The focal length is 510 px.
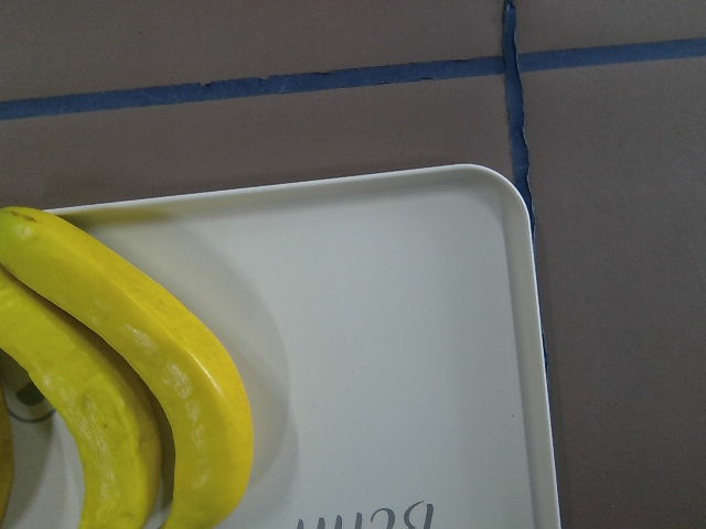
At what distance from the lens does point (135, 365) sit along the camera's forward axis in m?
0.241

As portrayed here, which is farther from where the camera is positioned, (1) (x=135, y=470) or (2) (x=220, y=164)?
(2) (x=220, y=164)

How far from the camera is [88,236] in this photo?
253 millimetres

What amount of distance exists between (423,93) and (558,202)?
96 mm

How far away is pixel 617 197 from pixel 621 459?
14.8 cm

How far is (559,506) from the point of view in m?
0.290

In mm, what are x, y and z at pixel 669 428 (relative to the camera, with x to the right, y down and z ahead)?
(180, 92, 292)

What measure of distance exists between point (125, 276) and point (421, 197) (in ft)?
0.513

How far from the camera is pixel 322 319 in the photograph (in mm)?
280

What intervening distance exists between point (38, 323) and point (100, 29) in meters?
0.157

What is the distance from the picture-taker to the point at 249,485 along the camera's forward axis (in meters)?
0.282

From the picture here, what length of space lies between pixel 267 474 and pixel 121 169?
0.602 feet

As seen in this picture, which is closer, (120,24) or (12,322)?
(12,322)

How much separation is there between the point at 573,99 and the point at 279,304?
0.646 ft

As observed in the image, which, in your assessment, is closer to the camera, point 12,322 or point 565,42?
point 12,322

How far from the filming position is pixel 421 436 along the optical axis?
0.284m

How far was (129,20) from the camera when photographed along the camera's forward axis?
271mm

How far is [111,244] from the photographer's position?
0.902ft

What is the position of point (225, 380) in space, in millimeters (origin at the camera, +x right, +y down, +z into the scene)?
(-63, 56, 252)

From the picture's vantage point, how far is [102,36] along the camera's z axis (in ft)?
0.889

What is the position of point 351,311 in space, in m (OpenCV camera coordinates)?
(-0.001, 0.024, 0.281)
